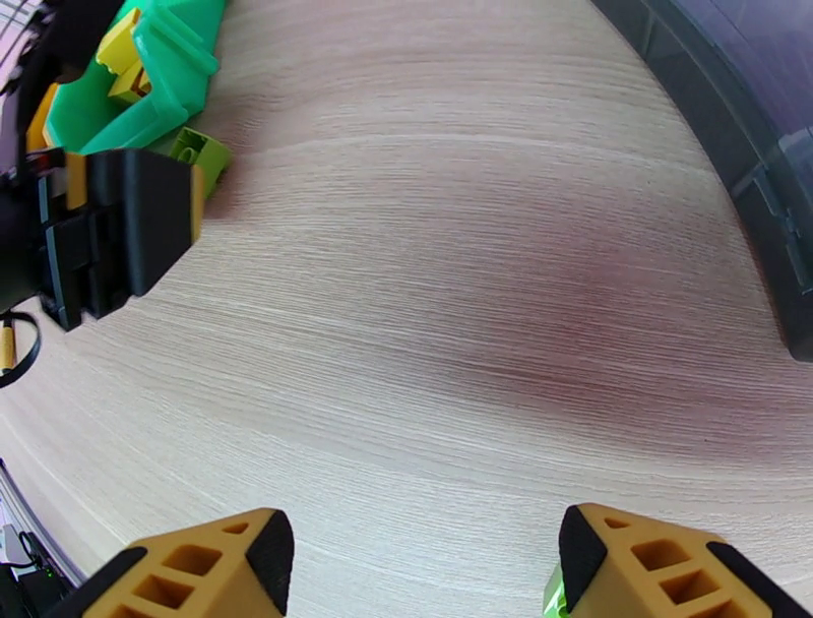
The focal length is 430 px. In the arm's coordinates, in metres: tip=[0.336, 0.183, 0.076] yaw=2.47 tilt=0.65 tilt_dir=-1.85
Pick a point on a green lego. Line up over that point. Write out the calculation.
Green lego: at (196, 148)
Where the gripper would land: (478, 468)
Offset right in the picture ~ -0.143 m
Offset up in the picture ~ 0.156 m
Picture right, in the arm's axes = (cos(yaw), sin(yaw)) = (cos(2.47), sin(2.47)) = (-0.783, 0.622)
Picture up, in the arm's axes = (-sin(yaw), cos(yaw)) = (-0.622, -0.783)
Move = offset right * picture right + offset up * picture up = -0.143 * (-0.783, 0.622) + 0.156 * (-0.622, -0.783) = (0.015, -0.211) m
Target = tip + move = (0.336, 0.183) + (0.015, -0.211) = (0.351, -0.028) m
Length of the move = sqrt(0.015**2 + (-0.211)**2) = 0.212 m
Lined up already (within 0.02 m)? 0.212 >= 0.02, so no
